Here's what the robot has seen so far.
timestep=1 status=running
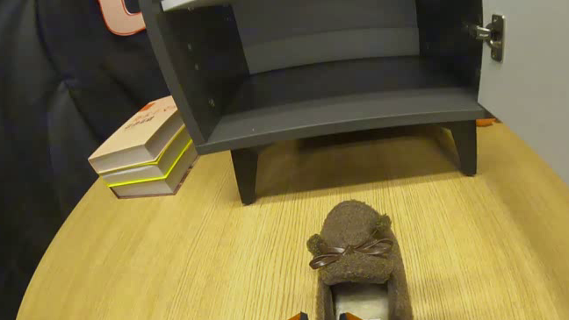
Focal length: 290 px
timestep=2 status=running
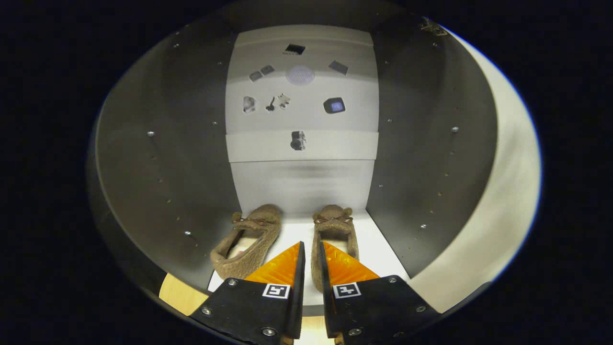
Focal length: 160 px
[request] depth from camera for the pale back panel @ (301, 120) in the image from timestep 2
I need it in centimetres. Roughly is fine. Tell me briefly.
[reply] Approximately 34 centimeters.
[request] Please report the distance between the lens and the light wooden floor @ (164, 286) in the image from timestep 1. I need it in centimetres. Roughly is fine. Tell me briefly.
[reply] Roughly 30 centimeters.
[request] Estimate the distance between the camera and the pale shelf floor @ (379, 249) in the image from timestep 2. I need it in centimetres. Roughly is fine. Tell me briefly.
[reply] Estimated at 28 centimeters.
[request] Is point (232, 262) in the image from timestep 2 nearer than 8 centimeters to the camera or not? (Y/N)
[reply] N
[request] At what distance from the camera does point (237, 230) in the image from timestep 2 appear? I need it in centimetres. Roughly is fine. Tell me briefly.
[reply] Approximately 26 centimeters.
